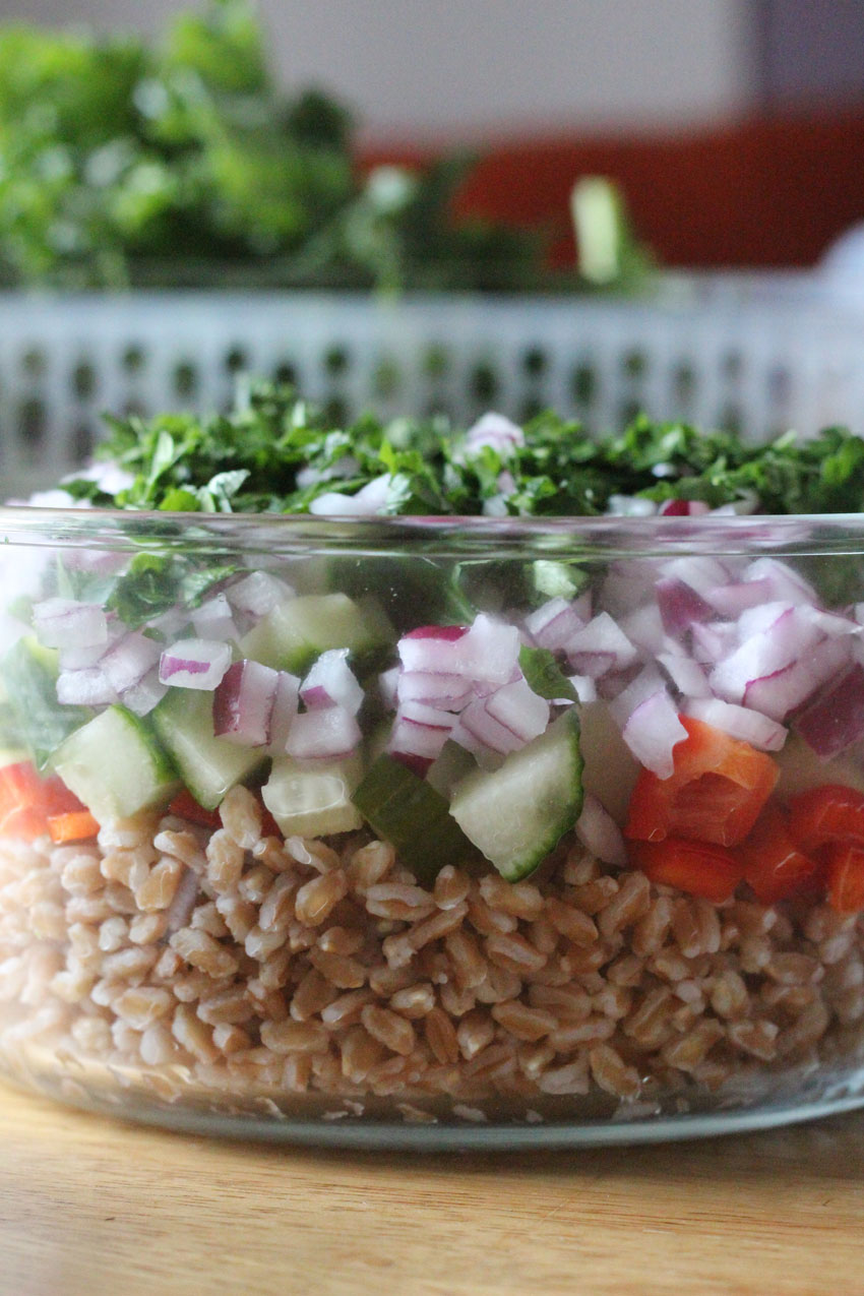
From where this photo was taken, how far away is the cucumber piece with green skin @ (525, 800)? (in inches) Round it. -> 12
Depth reading at the diced red bell pepper @ (703, 790)? (in inches) Round it. -> 12
The spot at (96, 880) — depth? (in inches) Round it. -> 13
how far apart the spot at (560, 626) and the cucumber piece with green skin @ (525, 800)
(in inches) Round it. -> 1
depth of the spot at (251, 977)
(in inches) Round it. -> 13
Measure the spot at (251, 977) to the diced red bell pepper @ (703, 790), straight line. (in inches) Round it. -> 3
